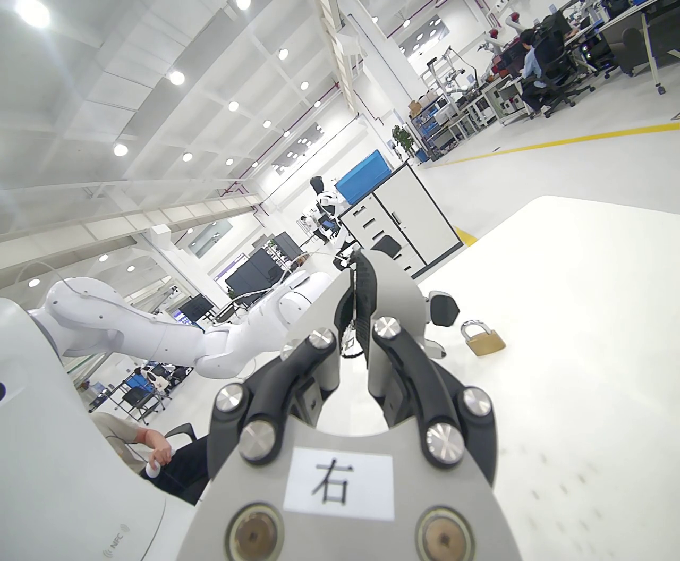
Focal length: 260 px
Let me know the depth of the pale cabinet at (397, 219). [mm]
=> 2188
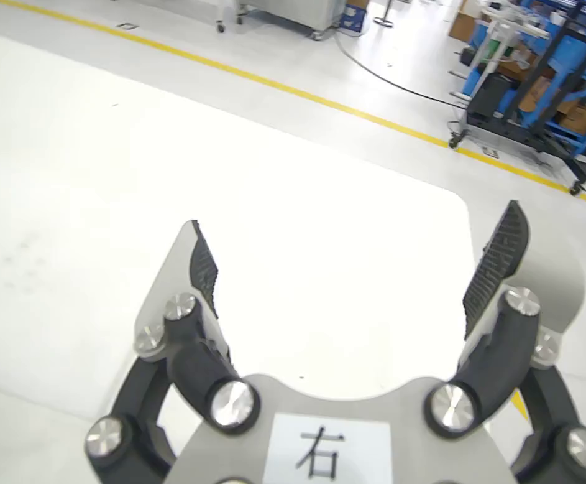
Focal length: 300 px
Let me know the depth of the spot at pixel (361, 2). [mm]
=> 2798
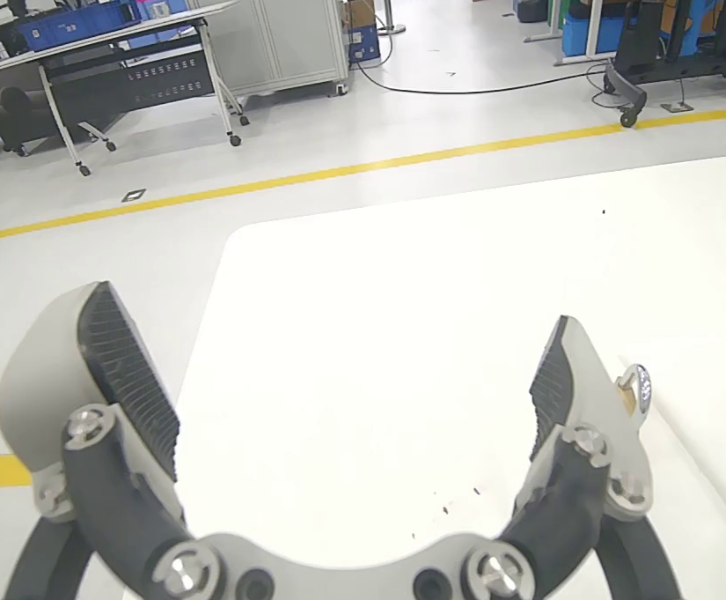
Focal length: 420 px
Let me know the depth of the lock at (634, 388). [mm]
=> 244
